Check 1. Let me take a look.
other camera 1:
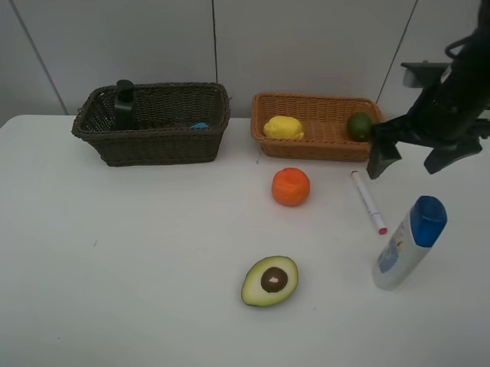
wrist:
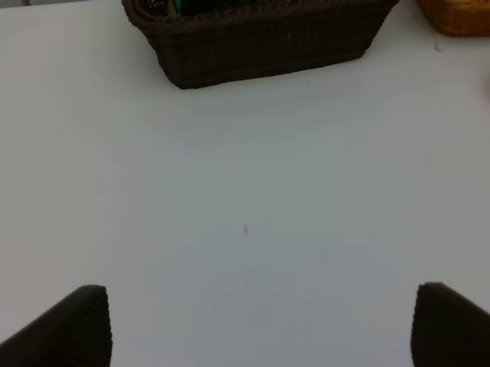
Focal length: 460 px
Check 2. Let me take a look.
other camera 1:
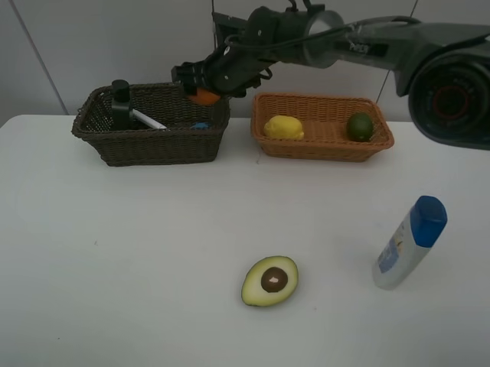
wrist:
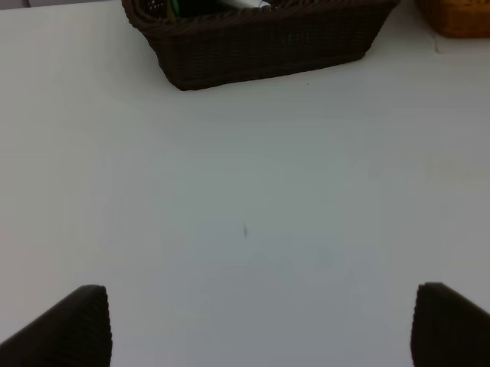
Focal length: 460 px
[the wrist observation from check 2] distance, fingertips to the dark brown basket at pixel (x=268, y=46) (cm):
41.0
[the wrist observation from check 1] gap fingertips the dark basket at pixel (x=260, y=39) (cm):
40.3
